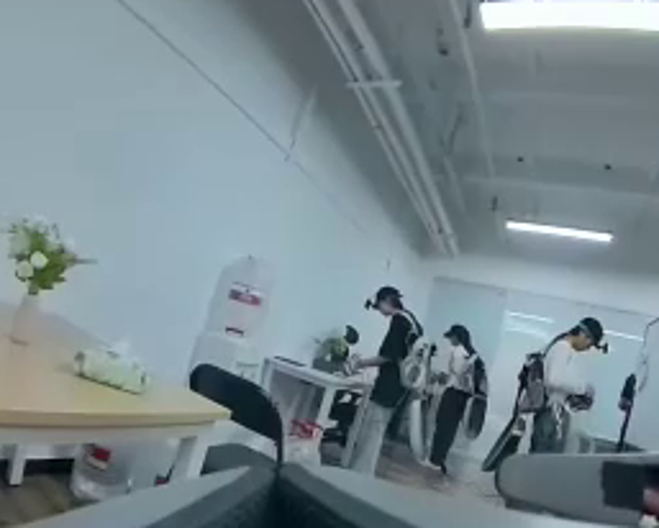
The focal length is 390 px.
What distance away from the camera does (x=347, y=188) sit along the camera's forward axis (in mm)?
3360

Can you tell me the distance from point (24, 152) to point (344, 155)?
251.0cm

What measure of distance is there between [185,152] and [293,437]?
154.6 cm

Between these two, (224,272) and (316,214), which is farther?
(316,214)

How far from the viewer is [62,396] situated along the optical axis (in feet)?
1.814

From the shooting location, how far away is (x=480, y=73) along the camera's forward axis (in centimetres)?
336.4

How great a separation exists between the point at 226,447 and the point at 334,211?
216.5 cm

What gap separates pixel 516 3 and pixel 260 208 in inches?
71.20

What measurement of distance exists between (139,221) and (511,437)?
246.0 centimetres

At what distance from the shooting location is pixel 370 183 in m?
3.762

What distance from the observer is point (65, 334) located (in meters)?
1.039

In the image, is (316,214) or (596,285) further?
(596,285)

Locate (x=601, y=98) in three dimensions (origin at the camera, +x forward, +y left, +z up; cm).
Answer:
(302.2, -244.1, 147.0)

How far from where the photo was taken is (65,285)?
1.342 m

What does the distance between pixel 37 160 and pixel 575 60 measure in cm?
381.4

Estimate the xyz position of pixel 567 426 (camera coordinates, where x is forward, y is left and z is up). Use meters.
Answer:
(2.162, -1.521, -0.995)

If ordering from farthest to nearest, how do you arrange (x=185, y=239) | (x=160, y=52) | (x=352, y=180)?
(x=352, y=180)
(x=185, y=239)
(x=160, y=52)

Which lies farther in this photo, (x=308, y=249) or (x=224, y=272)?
(x=308, y=249)

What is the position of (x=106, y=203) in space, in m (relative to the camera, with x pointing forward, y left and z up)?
(1.466, 0.939, 0.267)

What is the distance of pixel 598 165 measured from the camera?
405.0 centimetres

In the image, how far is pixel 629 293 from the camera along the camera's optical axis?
446.1 centimetres

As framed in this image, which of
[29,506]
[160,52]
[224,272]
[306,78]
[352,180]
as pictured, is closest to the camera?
[29,506]

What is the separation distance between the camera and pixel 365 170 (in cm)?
363.5
